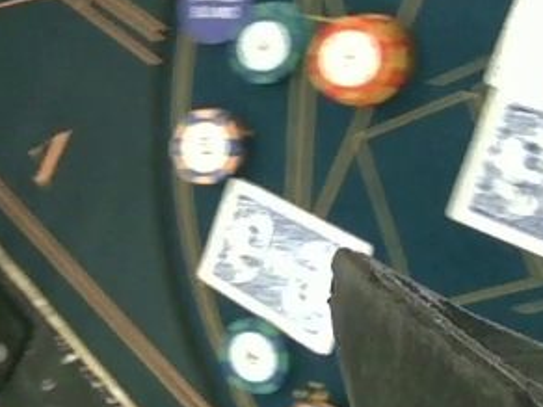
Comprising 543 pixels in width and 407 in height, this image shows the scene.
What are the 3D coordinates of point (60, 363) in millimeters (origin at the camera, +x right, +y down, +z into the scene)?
(-146, 111, 546)

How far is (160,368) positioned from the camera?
0.497m

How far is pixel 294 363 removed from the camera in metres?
0.442

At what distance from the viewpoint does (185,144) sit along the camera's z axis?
45.3 centimetres

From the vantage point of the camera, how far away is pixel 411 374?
115 millimetres

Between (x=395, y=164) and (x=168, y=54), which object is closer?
(x=395, y=164)

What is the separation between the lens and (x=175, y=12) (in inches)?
18.93

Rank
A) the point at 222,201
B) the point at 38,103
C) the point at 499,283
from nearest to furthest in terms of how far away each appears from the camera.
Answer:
the point at 499,283, the point at 222,201, the point at 38,103

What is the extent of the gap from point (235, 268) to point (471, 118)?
0.499 ft

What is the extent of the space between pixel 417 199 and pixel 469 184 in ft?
0.084

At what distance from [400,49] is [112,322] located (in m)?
0.256

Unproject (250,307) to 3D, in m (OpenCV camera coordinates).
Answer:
(-0.014, 0.058, 0.457)

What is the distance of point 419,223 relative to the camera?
15.89 inches

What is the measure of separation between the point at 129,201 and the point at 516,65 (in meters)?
0.242

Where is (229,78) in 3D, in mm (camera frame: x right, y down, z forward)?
(-25, -71, 460)

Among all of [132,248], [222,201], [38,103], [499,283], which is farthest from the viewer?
[38,103]

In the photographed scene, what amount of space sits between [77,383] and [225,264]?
0.155 meters

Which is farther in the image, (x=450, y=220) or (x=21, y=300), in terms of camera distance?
(x=21, y=300)

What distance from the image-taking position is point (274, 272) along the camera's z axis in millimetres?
447

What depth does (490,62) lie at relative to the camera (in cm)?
38.3

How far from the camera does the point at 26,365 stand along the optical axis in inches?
22.23

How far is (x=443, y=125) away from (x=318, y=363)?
137 millimetres

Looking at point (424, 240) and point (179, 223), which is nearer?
point (424, 240)
